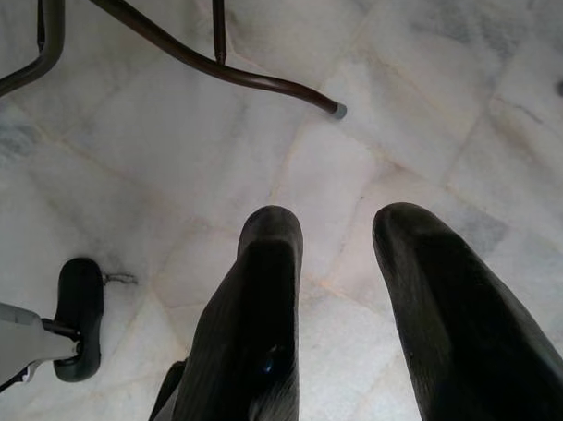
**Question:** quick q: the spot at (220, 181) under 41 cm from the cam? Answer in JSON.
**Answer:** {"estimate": false}

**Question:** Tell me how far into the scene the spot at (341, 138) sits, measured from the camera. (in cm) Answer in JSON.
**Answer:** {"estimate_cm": 67.2}

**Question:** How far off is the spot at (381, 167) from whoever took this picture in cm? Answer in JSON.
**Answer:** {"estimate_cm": 67.4}

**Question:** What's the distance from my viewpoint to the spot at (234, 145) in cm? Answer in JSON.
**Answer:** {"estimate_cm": 65.9}

